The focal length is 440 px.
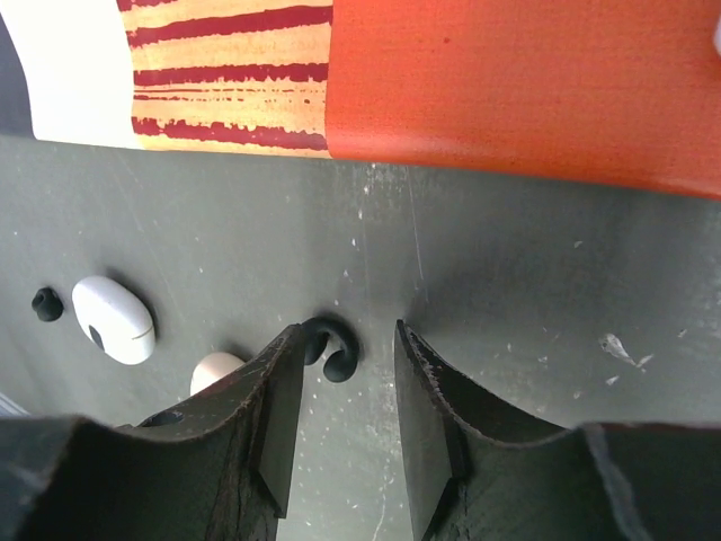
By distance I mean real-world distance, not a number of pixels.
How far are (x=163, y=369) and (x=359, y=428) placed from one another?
0.148 metres

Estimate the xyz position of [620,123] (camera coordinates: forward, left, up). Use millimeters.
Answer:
(88, -52, 30)

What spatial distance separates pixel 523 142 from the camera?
0.324ft

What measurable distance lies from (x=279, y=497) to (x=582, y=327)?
0.088 meters

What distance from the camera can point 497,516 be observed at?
53mm

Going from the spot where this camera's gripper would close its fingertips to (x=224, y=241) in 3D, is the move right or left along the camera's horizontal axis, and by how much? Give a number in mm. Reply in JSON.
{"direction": "left", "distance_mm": 53}

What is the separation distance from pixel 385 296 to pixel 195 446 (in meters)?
0.108

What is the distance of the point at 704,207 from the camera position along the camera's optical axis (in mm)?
92

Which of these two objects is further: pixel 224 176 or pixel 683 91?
pixel 224 176

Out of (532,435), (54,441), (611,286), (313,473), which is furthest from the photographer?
(313,473)

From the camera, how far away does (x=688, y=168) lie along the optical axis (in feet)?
0.278

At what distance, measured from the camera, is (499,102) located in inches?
3.88

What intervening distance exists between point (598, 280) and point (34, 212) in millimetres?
316

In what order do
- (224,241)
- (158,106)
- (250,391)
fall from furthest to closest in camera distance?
(224,241)
(158,106)
(250,391)

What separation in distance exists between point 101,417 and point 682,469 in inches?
18.10

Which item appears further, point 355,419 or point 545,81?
point 355,419

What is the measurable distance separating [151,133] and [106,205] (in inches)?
3.31

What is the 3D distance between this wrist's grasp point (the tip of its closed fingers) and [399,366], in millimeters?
24

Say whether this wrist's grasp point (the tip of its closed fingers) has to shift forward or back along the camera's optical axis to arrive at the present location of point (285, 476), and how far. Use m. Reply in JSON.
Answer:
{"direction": "back", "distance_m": 0.037}

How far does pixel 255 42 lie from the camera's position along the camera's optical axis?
125 mm

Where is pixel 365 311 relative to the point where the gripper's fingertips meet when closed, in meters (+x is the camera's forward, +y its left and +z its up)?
(0.009, -0.006, 0.007)

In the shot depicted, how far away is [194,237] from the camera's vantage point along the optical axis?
0.195 metres

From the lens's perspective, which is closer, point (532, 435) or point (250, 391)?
point (532, 435)

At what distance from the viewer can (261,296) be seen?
187 mm

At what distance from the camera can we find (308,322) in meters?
0.169

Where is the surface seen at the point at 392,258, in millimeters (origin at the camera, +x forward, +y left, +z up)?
(142, -10, 5)

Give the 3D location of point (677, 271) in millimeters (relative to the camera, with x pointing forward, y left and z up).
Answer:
(100, -73, 1)
